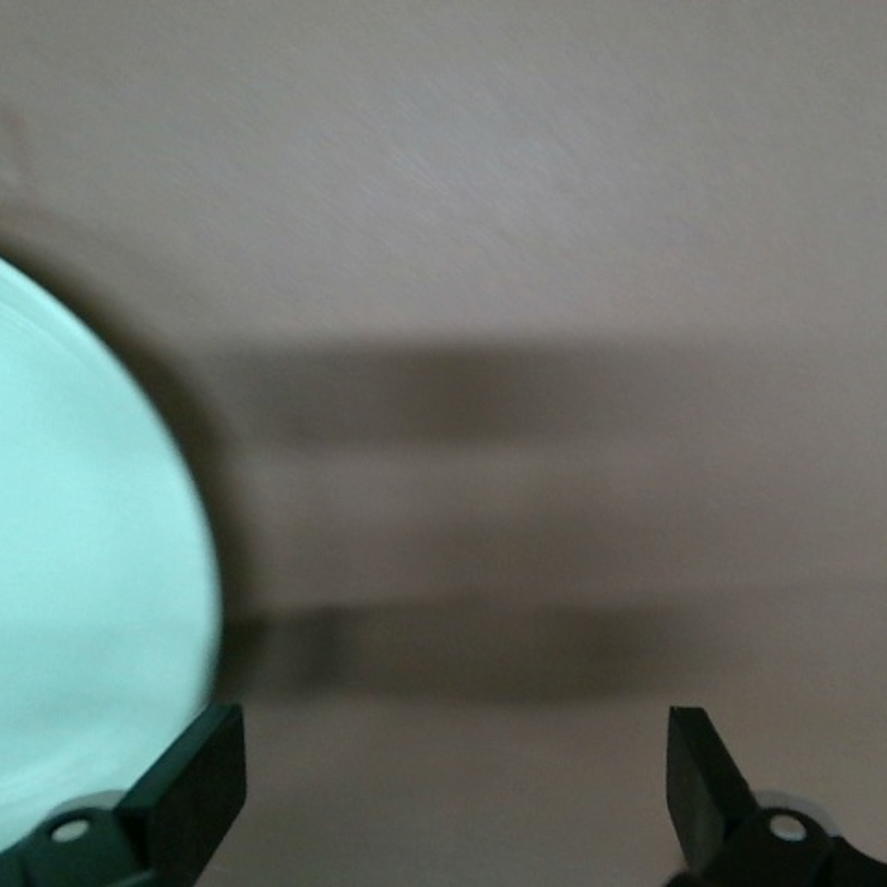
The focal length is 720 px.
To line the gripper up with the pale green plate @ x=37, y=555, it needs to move 12.1 cm left.
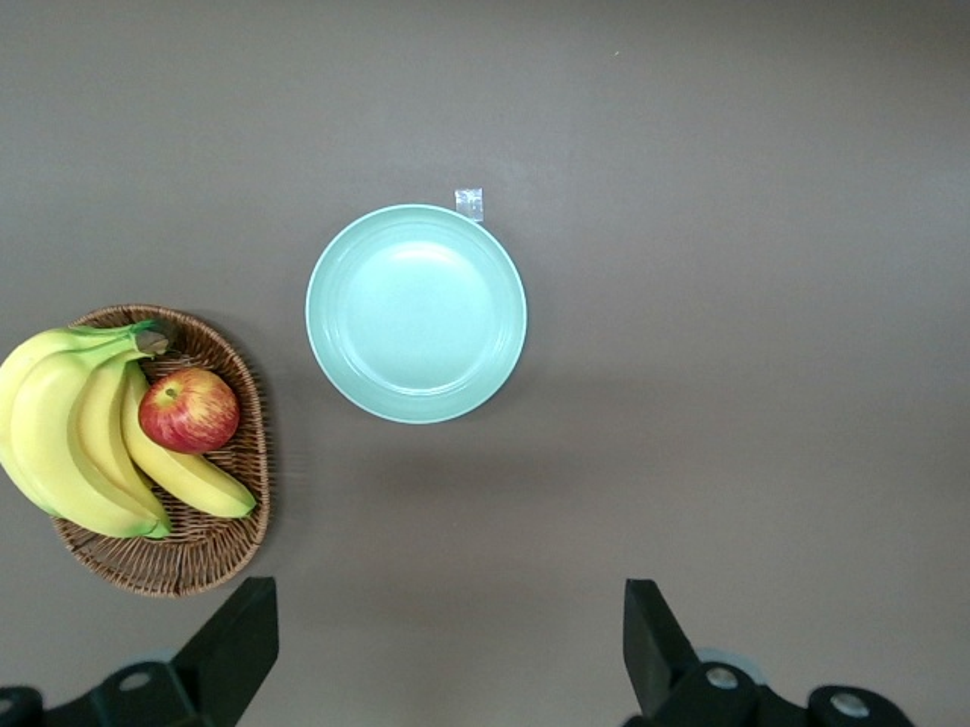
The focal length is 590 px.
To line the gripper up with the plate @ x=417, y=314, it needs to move 5.8 cm left.
